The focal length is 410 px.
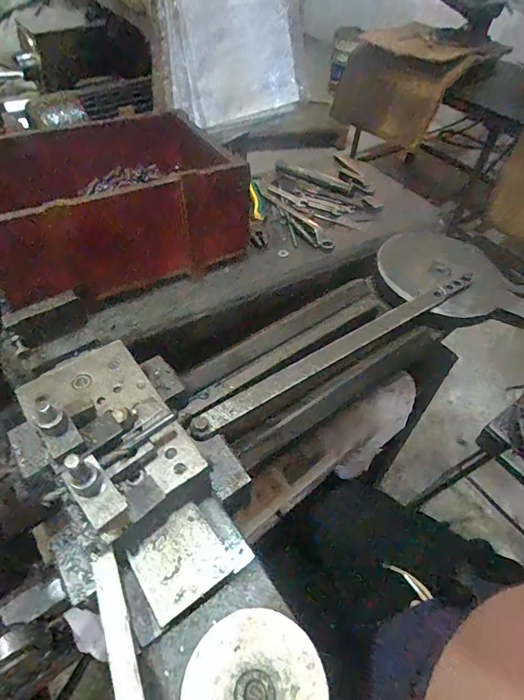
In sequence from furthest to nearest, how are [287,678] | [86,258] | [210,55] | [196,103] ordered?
[196,103]
[210,55]
[86,258]
[287,678]

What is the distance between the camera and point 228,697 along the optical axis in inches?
11.42

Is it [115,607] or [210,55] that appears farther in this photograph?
[210,55]

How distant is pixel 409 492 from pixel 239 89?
1.234 metres

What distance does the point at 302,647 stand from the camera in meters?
0.306

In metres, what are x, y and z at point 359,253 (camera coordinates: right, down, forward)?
(0.166, -0.166, 0.705)

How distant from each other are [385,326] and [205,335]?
0.839 ft

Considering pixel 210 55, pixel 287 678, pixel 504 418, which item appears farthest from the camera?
pixel 210 55

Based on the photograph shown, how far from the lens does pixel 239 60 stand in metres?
0.741

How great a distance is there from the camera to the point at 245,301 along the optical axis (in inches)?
25.75

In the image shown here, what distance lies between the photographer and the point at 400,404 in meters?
0.686

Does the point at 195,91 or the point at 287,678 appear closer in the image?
the point at 287,678

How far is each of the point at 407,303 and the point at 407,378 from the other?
0.478 ft

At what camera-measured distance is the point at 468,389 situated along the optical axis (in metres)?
1.520

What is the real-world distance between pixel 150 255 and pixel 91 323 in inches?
5.47

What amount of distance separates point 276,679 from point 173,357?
0.391m

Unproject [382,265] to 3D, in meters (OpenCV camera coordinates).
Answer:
(0.176, -0.123, 0.602)

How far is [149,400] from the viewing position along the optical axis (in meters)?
0.401

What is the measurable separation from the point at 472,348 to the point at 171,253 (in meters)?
1.272

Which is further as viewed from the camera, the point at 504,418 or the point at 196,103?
the point at 196,103

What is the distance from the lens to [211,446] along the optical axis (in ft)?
1.424

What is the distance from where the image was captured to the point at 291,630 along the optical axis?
313 millimetres

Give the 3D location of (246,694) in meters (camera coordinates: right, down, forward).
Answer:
(-0.011, 0.237, 0.291)
